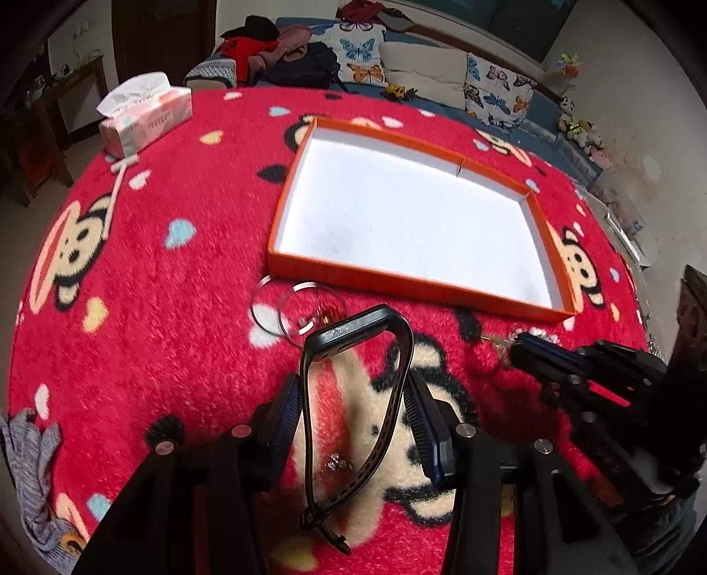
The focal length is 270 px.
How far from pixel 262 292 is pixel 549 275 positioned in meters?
0.309

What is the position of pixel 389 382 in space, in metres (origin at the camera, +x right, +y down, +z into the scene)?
(0.024, 0.051, 0.179)

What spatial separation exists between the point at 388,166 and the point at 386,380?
0.747 feet

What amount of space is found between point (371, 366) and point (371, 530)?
0.381 ft

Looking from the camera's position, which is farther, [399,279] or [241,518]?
[399,279]

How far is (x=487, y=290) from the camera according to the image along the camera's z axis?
232 millimetres

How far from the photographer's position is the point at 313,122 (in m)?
0.240

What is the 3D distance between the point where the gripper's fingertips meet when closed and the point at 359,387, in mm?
46

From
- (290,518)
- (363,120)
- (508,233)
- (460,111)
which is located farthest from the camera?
(460,111)

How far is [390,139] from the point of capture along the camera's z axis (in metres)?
0.264

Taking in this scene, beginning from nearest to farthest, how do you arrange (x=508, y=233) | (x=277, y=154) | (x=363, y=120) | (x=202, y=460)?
(x=202, y=460)
(x=277, y=154)
(x=508, y=233)
(x=363, y=120)

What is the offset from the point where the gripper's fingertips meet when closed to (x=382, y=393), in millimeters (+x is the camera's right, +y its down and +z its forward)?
(19, 22, 44)

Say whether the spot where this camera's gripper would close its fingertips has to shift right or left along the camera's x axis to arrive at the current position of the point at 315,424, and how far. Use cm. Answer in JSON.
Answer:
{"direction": "left", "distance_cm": 2.4}

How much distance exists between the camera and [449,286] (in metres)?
0.186

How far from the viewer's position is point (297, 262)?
0.171m

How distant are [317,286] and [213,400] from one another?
0.354ft

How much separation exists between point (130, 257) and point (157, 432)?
149 millimetres

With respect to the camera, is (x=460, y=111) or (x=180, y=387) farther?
(x=460, y=111)

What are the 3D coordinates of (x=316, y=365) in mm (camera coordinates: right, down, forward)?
(-24, 38, 173)

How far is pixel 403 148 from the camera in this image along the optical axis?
0.273 metres

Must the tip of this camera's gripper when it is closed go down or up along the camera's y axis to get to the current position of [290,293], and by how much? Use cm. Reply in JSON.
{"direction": "up", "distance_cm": 4.5}

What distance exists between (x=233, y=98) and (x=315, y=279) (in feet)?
1.208

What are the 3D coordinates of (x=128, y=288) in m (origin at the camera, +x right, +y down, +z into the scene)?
(-0.183, -0.016, 0.163)

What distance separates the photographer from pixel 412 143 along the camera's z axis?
26.7 cm

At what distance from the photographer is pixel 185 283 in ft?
0.584

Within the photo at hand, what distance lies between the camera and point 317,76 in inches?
36.17

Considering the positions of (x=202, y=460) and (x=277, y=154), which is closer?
(x=202, y=460)
